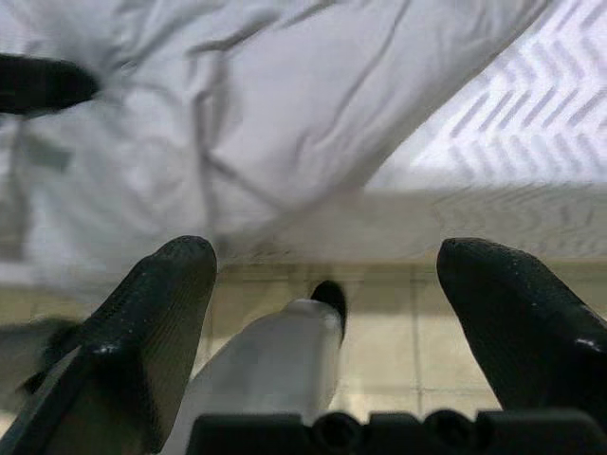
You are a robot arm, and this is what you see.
Input: Does point (82,278) fall at a range of less than 19 cm from the camera?
1) Yes
2) No
Output: 2) No
Input: Taking 50 cm as the threshold, is point (524,86) beyond it from the camera?
1) No
2) Yes
Output: 1) No
Input: Is point (460,281) nearer than 5 cm to the camera or not?
1) Yes
2) No
Output: 2) No
Input: Does the camera see point (593,237) from a shorter distance than point (531,77)?
1) No
2) Yes
Output: 1) No
Input: Could you work out the distance between point (524,86) and point (165,81)?
1) 23.2 cm
2) 13.9 cm
3) 38.6 cm
4) 64.3 cm
Output: 1) 23.2 cm
